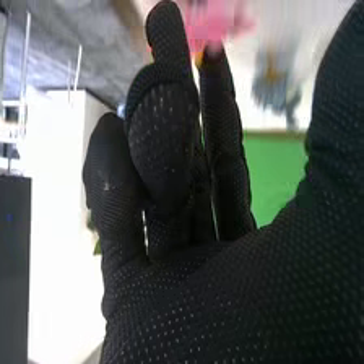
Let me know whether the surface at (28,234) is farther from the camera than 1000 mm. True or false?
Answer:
false
